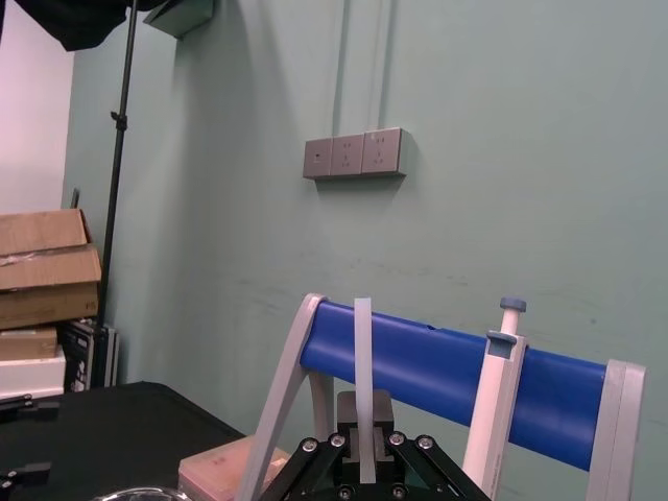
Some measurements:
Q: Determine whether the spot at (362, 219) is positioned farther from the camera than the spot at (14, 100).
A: No
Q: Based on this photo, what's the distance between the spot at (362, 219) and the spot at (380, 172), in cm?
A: 11.1
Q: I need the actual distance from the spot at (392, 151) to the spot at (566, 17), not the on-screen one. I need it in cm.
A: 34.6
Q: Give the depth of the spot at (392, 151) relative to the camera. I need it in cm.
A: 80.7
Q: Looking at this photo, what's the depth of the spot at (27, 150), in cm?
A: 218.5
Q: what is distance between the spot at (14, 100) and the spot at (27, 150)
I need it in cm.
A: 25.3
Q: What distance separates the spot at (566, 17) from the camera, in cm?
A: 63.9
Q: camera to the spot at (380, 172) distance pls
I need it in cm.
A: 82.8
